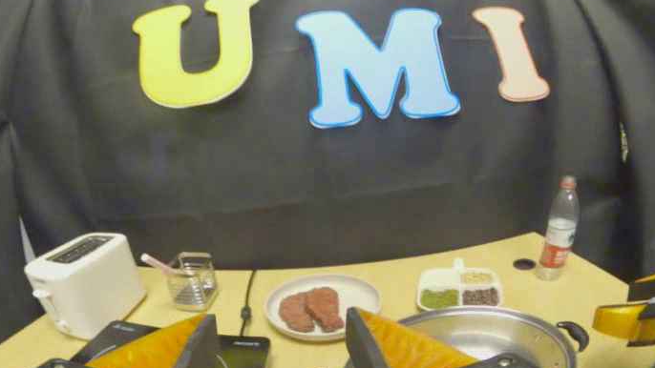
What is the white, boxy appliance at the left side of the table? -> It is a toaster.
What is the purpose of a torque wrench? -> A torque wrench is used to tighten a fastener to a specified torque.
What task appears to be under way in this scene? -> A robot appears to be set up for a food preparation task.
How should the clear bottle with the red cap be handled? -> Grip it gently and keep it upright.
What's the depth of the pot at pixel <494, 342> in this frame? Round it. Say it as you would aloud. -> Thirty-four centimetres.
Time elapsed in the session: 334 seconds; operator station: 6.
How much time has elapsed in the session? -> The session has been running for 334 seconds.
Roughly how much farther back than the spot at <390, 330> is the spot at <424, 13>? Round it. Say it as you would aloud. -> Fifty-three centimetres.
